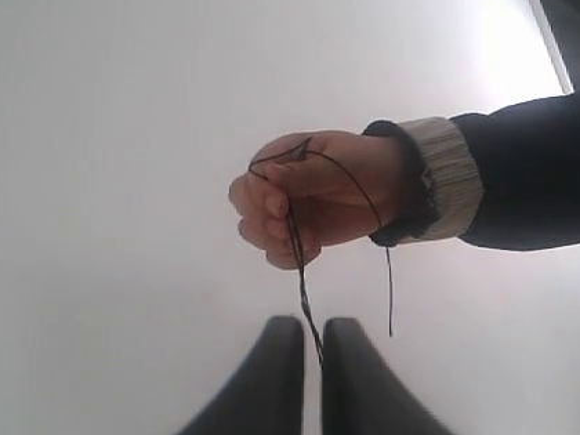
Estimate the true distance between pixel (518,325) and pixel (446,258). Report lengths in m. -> about 0.31 meters
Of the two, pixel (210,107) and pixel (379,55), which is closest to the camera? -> pixel (210,107)
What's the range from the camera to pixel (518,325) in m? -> about 1.67 meters
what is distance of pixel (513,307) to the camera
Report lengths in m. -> about 1.68 meters
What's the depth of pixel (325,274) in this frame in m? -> about 1.19 meters
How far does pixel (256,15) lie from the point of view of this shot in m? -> about 1.21 meters
